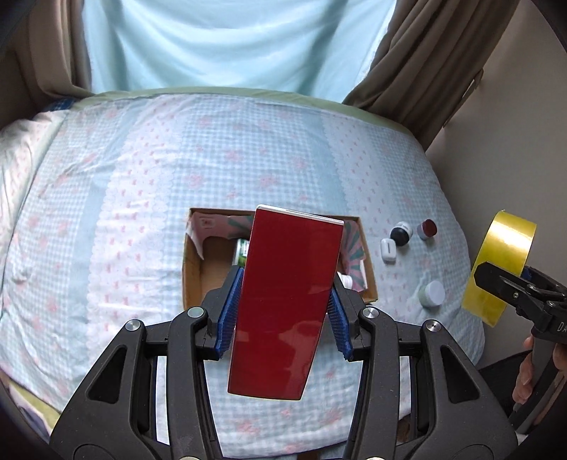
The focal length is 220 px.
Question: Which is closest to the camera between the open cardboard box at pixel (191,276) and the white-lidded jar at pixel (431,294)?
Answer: open cardboard box

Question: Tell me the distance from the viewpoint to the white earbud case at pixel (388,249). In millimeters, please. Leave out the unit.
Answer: 494

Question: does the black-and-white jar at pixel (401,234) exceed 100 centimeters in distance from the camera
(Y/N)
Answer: N

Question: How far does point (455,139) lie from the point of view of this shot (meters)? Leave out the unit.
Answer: 0.746

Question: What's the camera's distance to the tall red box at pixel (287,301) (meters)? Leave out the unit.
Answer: 0.088

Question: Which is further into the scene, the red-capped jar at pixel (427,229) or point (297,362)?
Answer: red-capped jar at pixel (427,229)

